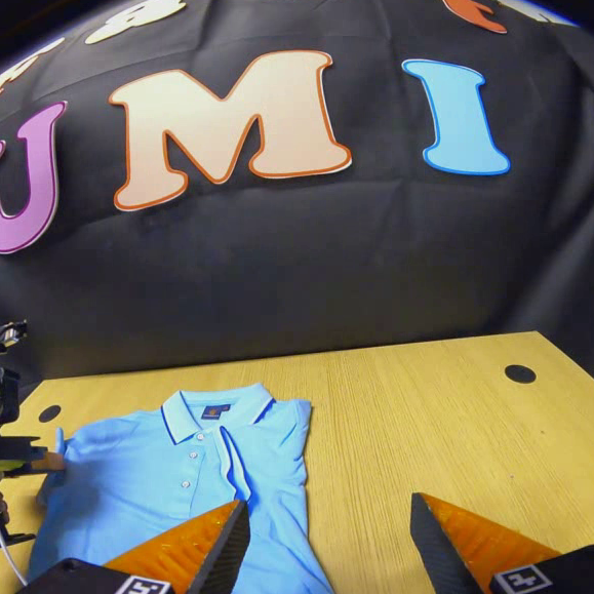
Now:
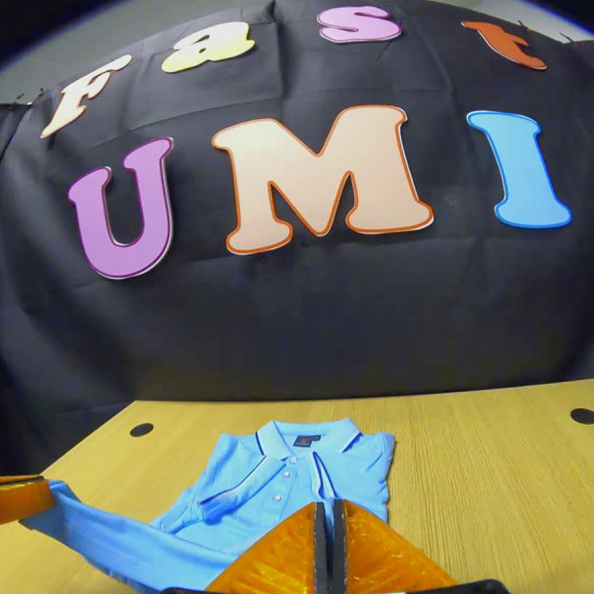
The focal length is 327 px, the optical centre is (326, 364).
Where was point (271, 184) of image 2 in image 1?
[166, 133]
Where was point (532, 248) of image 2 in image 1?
[464, 195]
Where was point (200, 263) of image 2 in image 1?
[90, 225]
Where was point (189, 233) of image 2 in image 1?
[77, 195]
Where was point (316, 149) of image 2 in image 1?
[222, 94]
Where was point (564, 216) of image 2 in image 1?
[502, 165]
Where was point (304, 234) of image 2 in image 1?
[200, 182]
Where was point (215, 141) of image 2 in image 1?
[113, 97]
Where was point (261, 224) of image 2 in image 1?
[152, 176]
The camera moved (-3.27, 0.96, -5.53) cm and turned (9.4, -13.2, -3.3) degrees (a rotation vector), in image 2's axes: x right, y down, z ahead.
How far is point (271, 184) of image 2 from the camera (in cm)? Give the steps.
Match in image 1: (166, 133)
Lens distortion: too large to triangulate
Depth ≈ 47.0 cm
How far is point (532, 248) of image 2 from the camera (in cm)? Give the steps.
Match in image 1: (464, 195)
Lens distortion: too large to triangulate
Depth ≈ 46.8 cm
